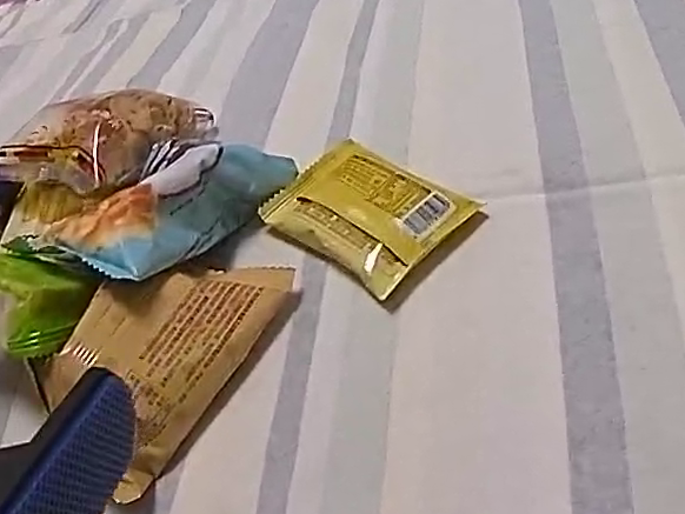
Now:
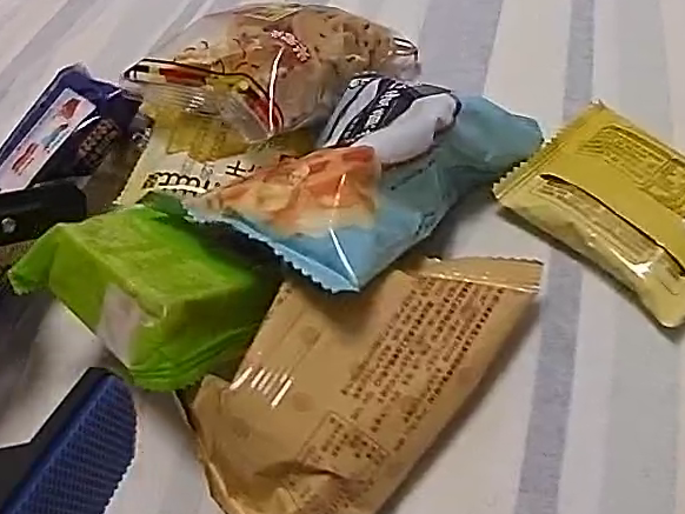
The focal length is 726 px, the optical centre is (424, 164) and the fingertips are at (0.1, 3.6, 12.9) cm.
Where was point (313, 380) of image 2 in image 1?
[118, 349]
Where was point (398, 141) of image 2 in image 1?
[170, 178]
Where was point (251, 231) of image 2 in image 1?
[72, 251]
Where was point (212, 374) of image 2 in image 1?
[54, 357]
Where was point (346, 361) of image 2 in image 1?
[143, 337]
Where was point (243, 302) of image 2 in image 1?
[73, 305]
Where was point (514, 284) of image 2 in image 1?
[273, 283]
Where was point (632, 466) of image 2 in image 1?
[357, 405]
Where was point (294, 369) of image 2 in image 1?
[105, 342]
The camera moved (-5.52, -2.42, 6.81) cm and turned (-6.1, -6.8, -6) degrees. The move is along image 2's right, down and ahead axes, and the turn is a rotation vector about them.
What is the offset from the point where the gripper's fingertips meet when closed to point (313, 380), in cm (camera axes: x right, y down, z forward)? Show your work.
Match in image 1: (118, 349)
Lens distortion: too large to triangulate
Estimated depth ≈ 16.9 cm
Right of the camera ≈ -2.7 cm
Down from the camera ≈ 5.2 cm
From the fingertips = (right, down, depth) - fingertips = (-2.7, 5.2, 16.9) - (0.1, 3.6, 12.9) = (-2.8, 1.6, 4.0) cm
Between the fingers? no
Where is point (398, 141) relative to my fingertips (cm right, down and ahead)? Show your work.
Match in image 1: (170, 178)
Lens distortion: too large to triangulate
Estimated depth ≈ 20.2 cm
Right of the camera = (x - centre x) * depth / focal length = (398 - 424) * 20.2 / 726 = -0.7 cm
Down from the camera = (y - centre y) * depth / focal length = (141 - 164) * 20.2 / 726 = -0.6 cm
From the fingertips = (right, down, depth) - fingertips = (-0.7, -0.6, 20.2) - (0.1, 3.6, 12.9) = (-0.8, -4.2, 7.3) cm
Between the fingers? no
